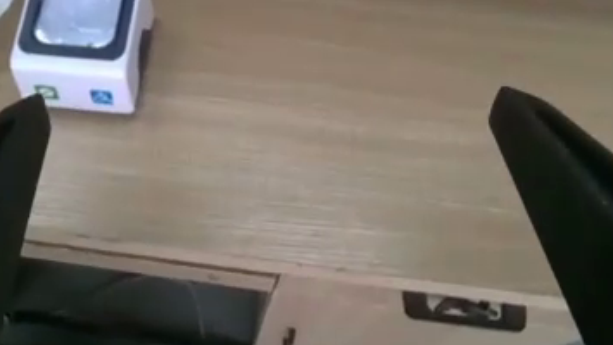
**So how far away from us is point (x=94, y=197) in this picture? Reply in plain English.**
Approximately 15.9 inches.

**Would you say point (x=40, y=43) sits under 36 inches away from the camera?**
Yes.

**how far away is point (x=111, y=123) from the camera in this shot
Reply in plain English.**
It's roughly 17.0 inches from the lens.

